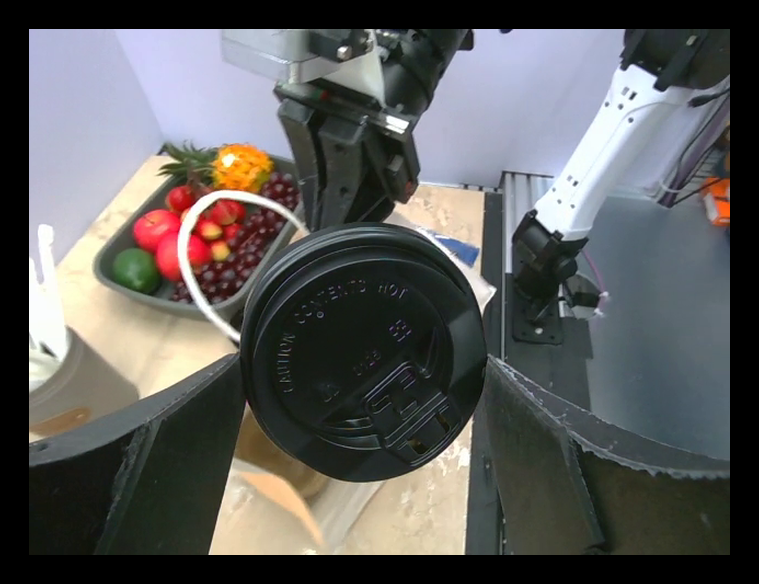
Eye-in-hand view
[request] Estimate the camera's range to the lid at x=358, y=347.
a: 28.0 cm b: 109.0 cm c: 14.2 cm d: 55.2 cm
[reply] c
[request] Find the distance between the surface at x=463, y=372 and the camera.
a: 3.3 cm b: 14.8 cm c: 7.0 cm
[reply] b
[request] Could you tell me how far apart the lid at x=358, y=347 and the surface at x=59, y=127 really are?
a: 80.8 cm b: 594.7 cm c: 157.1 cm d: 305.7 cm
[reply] a
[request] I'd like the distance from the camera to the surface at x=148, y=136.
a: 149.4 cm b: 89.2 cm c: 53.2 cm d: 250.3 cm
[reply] b
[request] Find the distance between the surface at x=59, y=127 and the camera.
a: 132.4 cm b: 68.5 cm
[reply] b
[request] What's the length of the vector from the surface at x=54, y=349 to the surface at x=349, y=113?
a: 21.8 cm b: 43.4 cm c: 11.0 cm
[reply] b
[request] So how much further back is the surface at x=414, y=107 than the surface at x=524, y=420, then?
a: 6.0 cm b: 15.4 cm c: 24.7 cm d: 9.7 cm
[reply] b
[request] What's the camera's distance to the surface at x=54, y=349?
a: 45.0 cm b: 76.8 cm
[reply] a
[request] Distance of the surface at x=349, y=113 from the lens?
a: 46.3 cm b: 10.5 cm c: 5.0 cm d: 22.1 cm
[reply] d
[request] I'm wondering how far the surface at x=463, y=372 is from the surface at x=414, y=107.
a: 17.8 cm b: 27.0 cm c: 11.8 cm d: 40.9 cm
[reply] a
